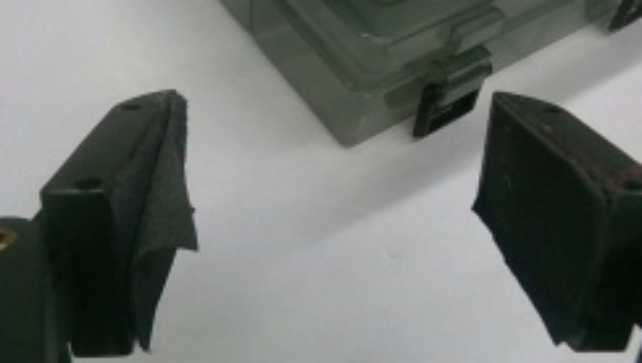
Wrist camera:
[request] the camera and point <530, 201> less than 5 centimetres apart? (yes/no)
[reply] no
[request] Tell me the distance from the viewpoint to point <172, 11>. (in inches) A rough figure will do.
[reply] 9 inches from the camera.
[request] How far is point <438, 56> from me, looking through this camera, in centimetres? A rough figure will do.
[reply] It's 18 centimetres away.
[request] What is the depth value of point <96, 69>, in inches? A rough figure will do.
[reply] 8 inches, roughly.
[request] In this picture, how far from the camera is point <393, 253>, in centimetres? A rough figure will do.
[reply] Close to 18 centimetres.
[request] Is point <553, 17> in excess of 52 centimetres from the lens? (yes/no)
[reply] no
